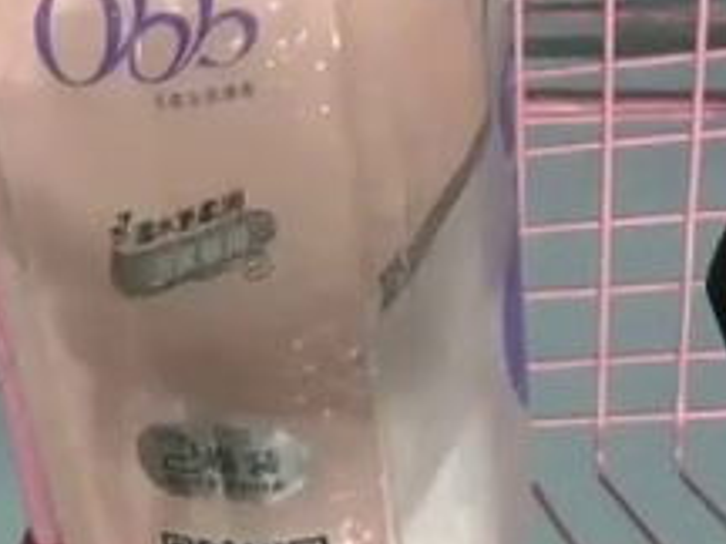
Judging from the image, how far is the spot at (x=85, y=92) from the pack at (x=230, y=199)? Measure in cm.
~2.4 cm
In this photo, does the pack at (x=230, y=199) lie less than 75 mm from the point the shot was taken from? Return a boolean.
False
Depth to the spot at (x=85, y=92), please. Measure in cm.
Looks like 14.4 cm.
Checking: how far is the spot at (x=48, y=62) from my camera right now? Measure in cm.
Looks like 14.4 cm.
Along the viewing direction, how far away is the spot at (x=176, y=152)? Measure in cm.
Somewhere near 14.6 cm.
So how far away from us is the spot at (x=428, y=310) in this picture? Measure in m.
I'd estimate 0.168 m.
